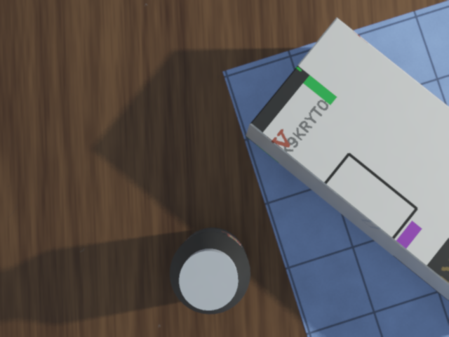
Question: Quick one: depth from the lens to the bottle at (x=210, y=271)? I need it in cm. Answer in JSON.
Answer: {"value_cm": 29.5}

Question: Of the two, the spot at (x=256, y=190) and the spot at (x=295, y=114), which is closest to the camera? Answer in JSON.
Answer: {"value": "spot at (x=295, y=114)"}

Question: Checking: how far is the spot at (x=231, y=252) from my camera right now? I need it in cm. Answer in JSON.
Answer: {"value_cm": 31.3}

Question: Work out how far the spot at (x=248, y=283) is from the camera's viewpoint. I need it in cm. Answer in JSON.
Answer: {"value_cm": 32.1}

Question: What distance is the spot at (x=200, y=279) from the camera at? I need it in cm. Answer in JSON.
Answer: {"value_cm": 29.5}

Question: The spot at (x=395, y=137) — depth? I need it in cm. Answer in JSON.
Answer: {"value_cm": 32.5}

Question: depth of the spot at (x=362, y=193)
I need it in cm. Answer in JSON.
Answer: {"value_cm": 32.3}

